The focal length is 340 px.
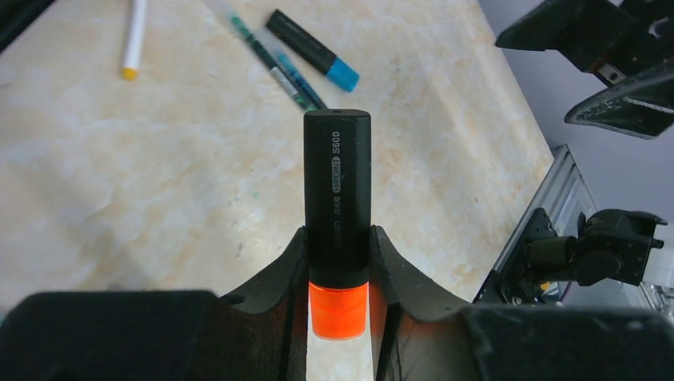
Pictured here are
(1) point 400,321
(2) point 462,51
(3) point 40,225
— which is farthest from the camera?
(2) point 462,51

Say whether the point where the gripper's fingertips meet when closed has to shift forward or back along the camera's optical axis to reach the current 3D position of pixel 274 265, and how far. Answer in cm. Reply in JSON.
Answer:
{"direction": "back", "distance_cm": 4.8}

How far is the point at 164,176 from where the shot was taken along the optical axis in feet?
0.82

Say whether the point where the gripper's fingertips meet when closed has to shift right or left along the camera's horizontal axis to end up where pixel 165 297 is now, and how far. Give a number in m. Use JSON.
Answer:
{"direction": "left", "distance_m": 0.019}

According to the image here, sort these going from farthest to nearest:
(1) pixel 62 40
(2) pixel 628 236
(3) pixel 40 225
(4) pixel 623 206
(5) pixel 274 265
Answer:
1. (4) pixel 623 206
2. (2) pixel 628 236
3. (1) pixel 62 40
4. (3) pixel 40 225
5. (5) pixel 274 265

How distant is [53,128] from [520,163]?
23.61 inches

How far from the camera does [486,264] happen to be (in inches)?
18.03

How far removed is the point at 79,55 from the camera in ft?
0.76

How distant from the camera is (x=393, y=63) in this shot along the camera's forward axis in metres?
0.43

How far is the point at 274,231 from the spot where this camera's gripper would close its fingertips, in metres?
0.15

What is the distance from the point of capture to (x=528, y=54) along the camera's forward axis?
63.2 centimetres

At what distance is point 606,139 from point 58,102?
0.81 meters

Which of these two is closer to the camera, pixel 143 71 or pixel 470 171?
pixel 143 71

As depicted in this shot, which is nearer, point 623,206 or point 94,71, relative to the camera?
point 94,71

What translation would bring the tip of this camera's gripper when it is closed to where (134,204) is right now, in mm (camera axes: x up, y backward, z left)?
(10, -85, 143)

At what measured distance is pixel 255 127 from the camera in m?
0.30

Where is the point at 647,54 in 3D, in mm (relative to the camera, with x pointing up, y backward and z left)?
(108, -270, -242)

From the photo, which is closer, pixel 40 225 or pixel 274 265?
pixel 274 265

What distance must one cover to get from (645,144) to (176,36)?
758 millimetres

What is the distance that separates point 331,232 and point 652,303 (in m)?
0.97

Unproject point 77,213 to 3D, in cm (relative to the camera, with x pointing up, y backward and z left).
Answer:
(-1.5, -21.4, 16.7)

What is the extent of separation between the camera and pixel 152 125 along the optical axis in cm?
25.1

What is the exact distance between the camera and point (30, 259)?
19.8 centimetres

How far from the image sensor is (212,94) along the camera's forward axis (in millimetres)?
283

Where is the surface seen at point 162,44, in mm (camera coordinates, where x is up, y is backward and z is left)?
(114, -266, 141)

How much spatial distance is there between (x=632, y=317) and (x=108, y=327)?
0.05 m

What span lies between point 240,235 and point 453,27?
0.47m
